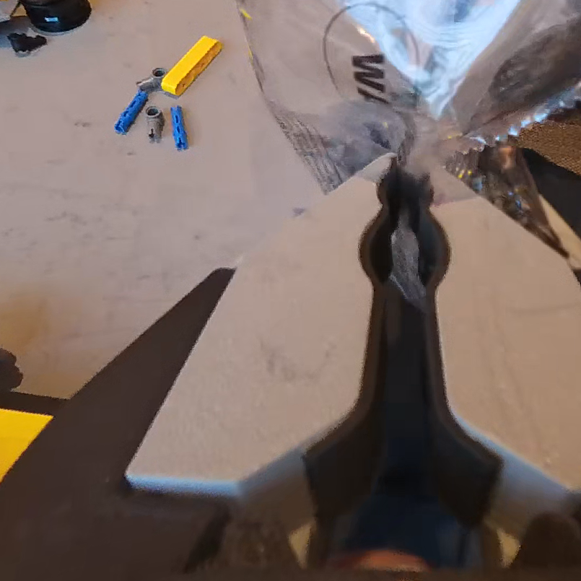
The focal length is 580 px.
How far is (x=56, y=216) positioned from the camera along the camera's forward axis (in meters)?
0.27

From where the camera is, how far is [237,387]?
81 mm

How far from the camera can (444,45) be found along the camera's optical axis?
0.361 feet

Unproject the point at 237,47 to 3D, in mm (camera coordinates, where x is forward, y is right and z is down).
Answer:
(305, -27, -130)

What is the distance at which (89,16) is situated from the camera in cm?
32.2

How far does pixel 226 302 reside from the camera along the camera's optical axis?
0.307 ft

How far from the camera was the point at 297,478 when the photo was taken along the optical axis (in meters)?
0.07

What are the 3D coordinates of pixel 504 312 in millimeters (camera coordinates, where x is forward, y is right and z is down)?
(83, 32, 3)

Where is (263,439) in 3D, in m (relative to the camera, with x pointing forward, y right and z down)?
(0.074, -0.002, 0.017)

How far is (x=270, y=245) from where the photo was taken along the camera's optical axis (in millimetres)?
103

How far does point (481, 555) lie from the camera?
21.0cm

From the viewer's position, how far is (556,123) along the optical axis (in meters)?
1.08
